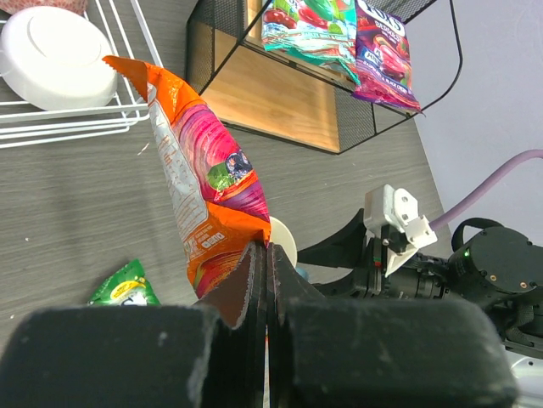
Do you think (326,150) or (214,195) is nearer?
(214,195)

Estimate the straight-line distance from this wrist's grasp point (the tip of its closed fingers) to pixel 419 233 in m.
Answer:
0.176

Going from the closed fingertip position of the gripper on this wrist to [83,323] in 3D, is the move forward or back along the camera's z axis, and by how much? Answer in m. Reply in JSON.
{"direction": "back", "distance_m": 0.117}

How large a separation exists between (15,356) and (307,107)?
1.920 feet

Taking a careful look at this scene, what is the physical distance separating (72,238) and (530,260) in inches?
16.79

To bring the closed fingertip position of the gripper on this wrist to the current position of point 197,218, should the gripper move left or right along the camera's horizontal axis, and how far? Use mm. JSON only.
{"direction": "left", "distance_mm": 31}

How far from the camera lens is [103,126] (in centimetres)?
38.2

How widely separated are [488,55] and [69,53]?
77.6cm

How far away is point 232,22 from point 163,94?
318 mm

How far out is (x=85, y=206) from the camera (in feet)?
1.185

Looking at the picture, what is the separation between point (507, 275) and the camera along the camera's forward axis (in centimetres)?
26.0

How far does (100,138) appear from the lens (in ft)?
1.268

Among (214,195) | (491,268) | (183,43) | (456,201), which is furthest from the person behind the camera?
(456,201)

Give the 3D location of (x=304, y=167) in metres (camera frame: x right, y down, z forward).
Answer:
(0.054, -0.064, 0.565)

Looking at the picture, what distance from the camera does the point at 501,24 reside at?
674mm

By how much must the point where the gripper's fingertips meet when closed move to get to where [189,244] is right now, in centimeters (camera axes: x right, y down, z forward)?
(-3.6, 0.0, 0.9)

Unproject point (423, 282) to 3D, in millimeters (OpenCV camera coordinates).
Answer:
(146, 74, 319)

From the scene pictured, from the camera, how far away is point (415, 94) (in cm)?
83.0

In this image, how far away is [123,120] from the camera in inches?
14.82

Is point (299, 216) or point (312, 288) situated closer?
point (312, 288)

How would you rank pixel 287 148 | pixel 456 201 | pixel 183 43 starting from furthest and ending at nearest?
pixel 456 201, pixel 287 148, pixel 183 43

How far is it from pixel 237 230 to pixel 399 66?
389 mm

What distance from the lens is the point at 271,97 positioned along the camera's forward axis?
538 millimetres

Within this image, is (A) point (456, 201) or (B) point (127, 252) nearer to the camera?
(B) point (127, 252)

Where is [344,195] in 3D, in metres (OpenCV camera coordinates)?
(0.132, -0.020, 0.607)

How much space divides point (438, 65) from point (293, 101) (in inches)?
17.53

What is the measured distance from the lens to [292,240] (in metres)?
0.383
